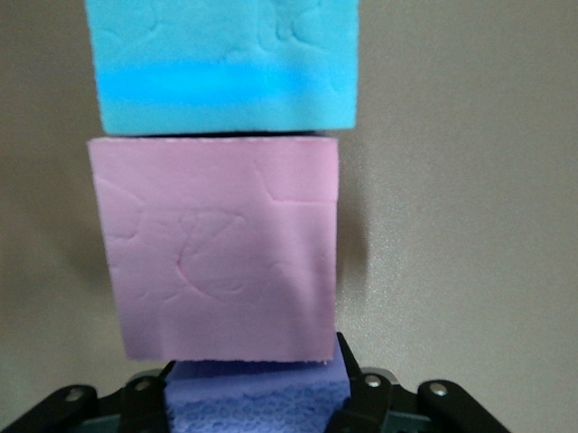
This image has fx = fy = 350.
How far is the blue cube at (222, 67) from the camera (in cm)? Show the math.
True size: about 6.0 cm
Opposite edges: (94, 67), (357, 67)
Size in the image = 357 - 94 = 263 px
Distance from the camera = focal length * true size / size in the image = 350 * 6.0 / 263 = 8.0 cm
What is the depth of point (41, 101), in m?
0.133
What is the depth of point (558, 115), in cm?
13.9
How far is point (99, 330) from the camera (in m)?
0.161
